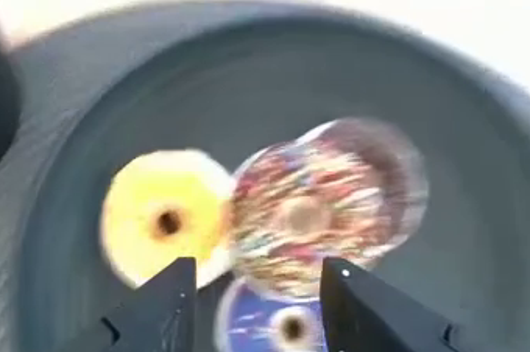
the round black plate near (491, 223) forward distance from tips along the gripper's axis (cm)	8
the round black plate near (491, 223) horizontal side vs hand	right
